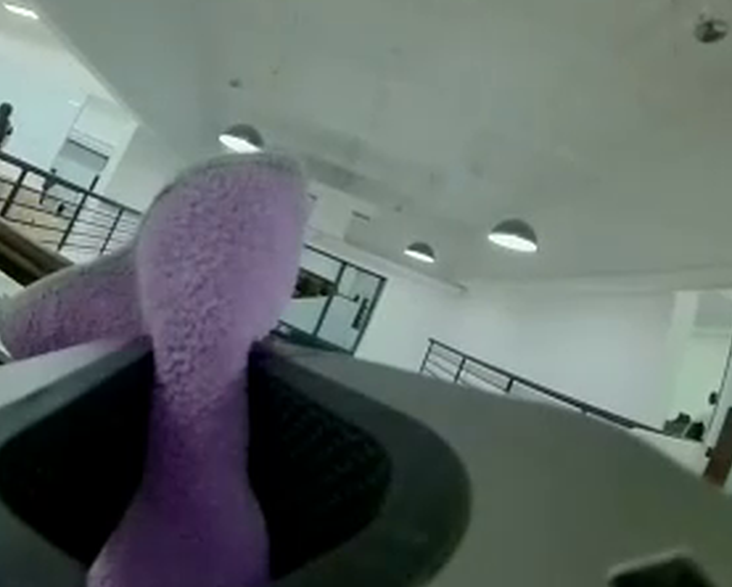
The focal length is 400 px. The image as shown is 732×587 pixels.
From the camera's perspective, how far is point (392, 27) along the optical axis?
9.998 ft

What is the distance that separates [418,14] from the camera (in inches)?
112.32

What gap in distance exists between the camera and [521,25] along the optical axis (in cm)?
275.1

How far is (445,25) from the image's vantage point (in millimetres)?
2924

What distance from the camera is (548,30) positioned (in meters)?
2.74

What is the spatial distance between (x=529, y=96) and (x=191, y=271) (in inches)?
164.94

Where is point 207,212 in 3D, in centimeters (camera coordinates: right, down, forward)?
(-4.0, -1.9, 9.6)

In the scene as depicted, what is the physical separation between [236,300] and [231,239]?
16mm

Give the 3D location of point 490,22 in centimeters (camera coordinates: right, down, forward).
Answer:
(114.4, -197.9, 279.2)

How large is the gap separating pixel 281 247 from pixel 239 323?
2.3cm

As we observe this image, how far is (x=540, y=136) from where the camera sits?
4.12m

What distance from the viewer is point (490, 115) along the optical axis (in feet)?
13.03

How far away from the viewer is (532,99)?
11.779ft

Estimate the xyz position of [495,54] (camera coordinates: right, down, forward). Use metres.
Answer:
(1.247, -1.892, 3.137)

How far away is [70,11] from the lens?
6.505ft
